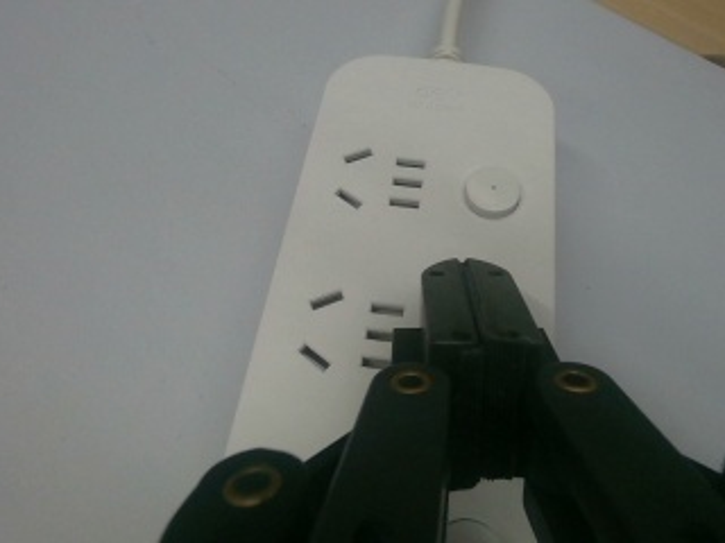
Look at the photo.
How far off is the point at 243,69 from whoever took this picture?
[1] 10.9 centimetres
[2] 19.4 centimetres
[2]
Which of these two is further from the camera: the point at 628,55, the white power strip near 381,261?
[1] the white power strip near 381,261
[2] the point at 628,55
[2]
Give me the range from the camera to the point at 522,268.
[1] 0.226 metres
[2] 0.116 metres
[2]
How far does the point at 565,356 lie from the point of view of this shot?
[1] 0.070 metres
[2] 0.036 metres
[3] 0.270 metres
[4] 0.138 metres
[4]
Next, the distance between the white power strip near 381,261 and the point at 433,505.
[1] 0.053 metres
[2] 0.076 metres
[2]
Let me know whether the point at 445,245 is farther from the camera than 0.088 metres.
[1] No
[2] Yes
[2]
